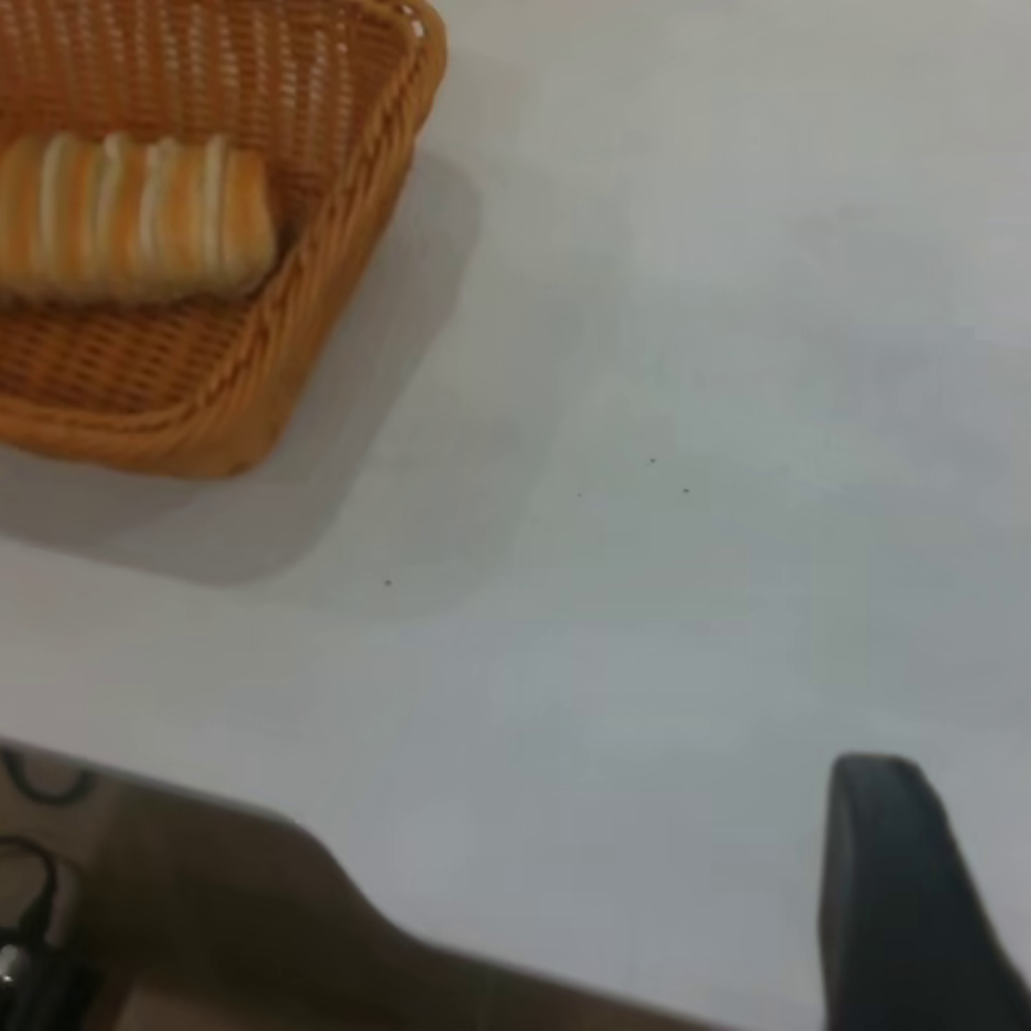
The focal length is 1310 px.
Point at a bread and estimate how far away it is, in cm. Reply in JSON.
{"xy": [59, 217], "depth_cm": 43.6}
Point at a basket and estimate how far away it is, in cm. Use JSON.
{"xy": [319, 79], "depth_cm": 47.0}
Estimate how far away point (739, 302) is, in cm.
48.7
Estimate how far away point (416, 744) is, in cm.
41.4
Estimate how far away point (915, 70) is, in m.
0.535
